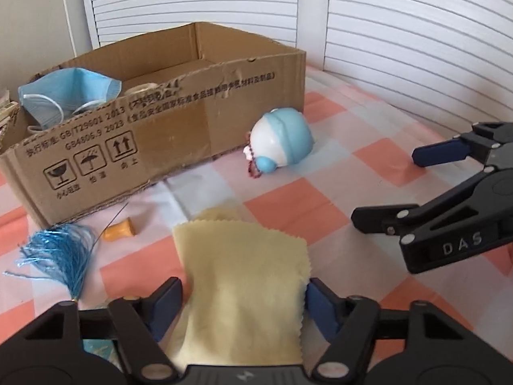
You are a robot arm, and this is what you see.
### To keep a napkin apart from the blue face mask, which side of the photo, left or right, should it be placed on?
right

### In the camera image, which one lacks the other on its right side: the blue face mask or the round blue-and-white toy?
the round blue-and-white toy

